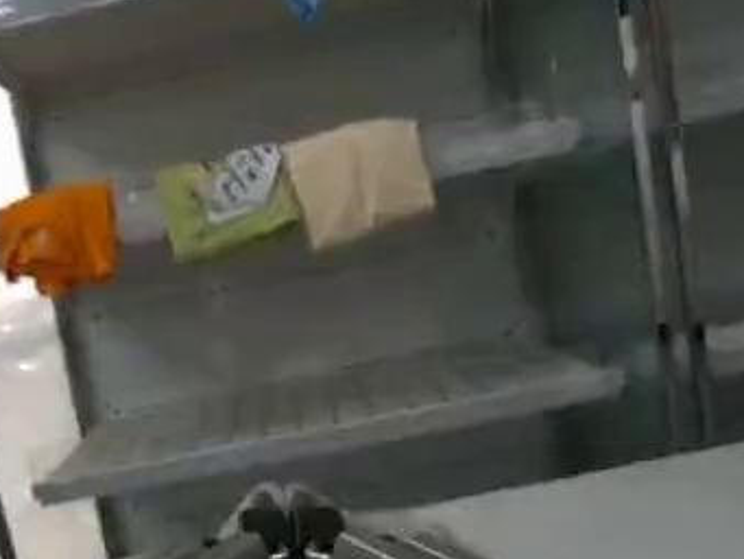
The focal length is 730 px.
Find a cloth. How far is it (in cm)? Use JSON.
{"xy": [358, 171], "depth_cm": 103.5}
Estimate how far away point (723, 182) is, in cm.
134.6
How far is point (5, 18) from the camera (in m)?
1.084
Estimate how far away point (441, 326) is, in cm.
143.2
